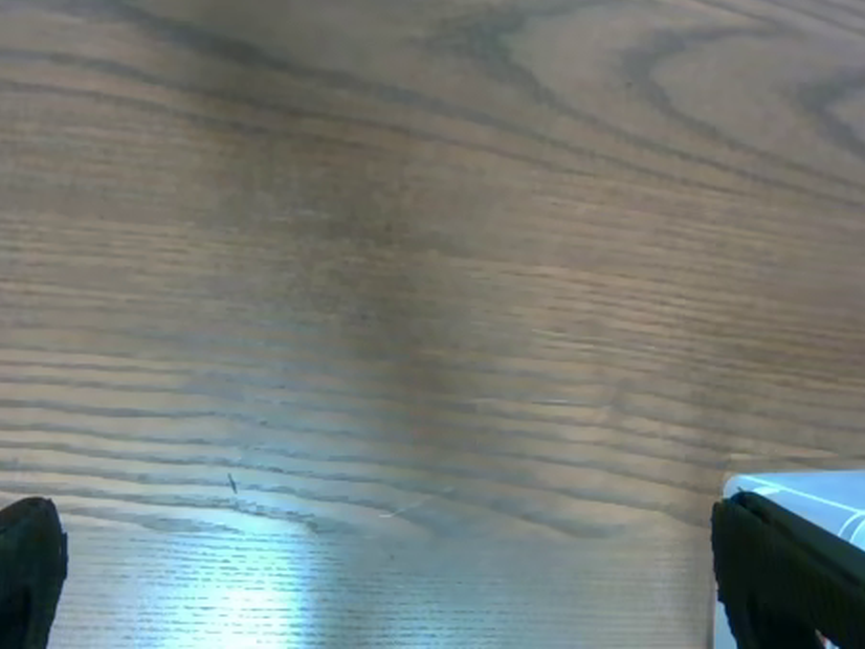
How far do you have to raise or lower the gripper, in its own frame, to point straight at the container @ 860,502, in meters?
Down by 0.188m
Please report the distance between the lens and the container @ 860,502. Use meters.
Approximately 0.358m
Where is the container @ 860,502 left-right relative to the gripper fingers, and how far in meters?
Right by 0.260m
